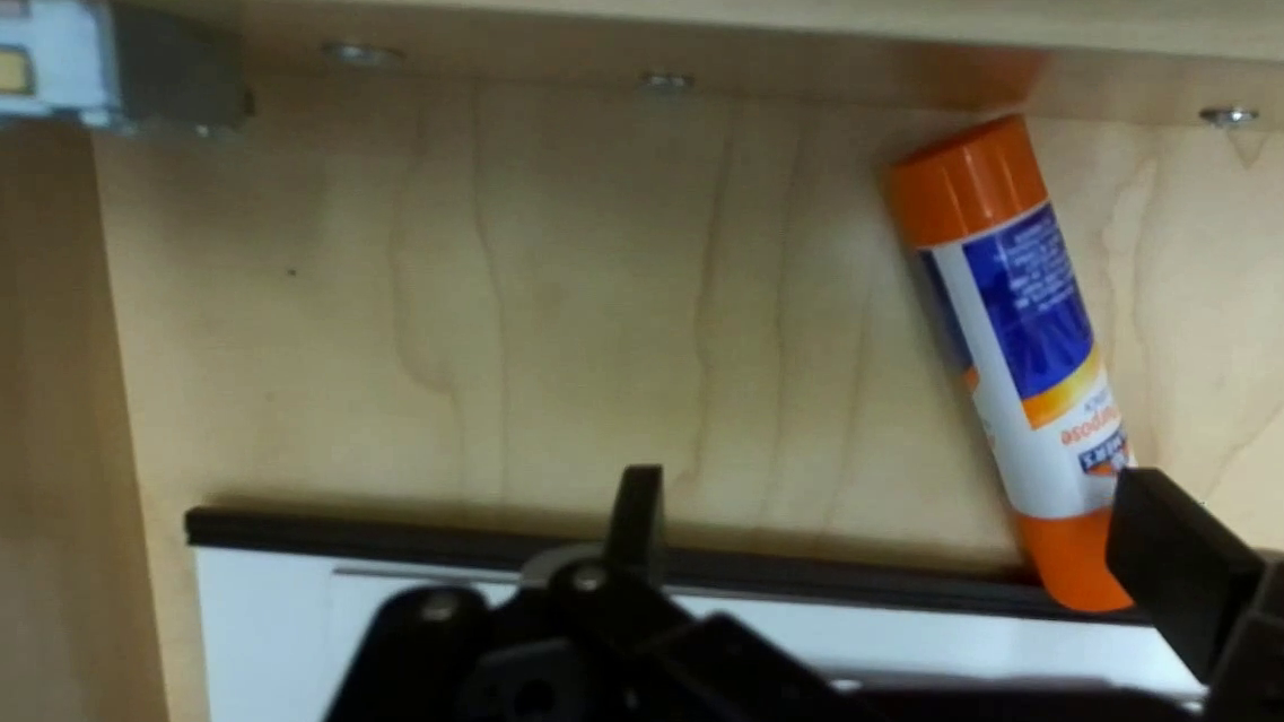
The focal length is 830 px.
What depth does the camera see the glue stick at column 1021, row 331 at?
approx. 16.1 cm
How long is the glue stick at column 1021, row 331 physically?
approx. 10.5 cm
